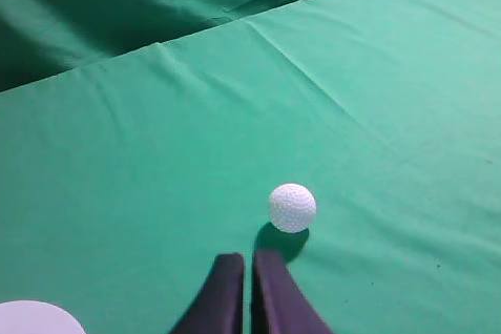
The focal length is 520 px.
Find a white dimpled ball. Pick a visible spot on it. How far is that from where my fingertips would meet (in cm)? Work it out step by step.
Where the fingertips would meet: at (250, 291), depth ≈ 12.0 cm
White dimpled ball: at (293, 207), depth ≈ 40.7 cm
Ahead = object depth - fingertip depth = 40.7 - 12.0 = 28.7 cm
Right of the fingertips ≈ 3.9 cm
Down from the fingertips ≈ 0.9 cm
Distance = √(ahead² + right² + down²) = √(28.7² + 3.9² + 0.9²) = 29.0 cm
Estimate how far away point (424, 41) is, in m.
0.647
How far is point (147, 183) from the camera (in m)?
0.500
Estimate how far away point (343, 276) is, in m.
0.393
